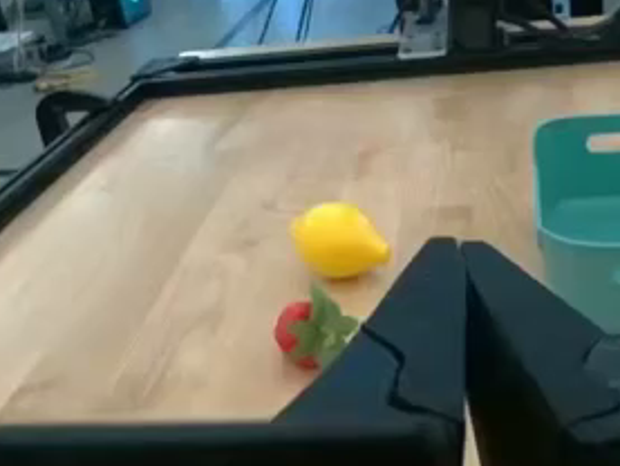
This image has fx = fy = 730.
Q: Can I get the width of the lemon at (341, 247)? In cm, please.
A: About 4.2 centimeters across.
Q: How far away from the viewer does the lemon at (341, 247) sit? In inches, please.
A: 16.1 inches from the camera.
